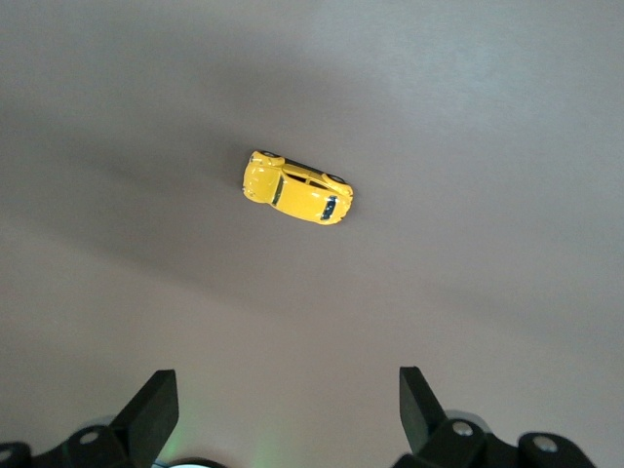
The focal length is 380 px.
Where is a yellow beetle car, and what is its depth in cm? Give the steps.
Pixel: (308, 194)
Edge pixels: (245, 171), (348, 208)
Size in pixels = sqrt((348 - 245)^2 + (208 - 171)^2) = 109 px
Physical size: about 10.2 cm
Depth = focal length * physical size / size in pixels = 380 * 10.2 / 109 = 35.6 cm
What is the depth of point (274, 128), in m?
0.353
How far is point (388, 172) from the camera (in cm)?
35.9
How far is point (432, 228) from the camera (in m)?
0.378
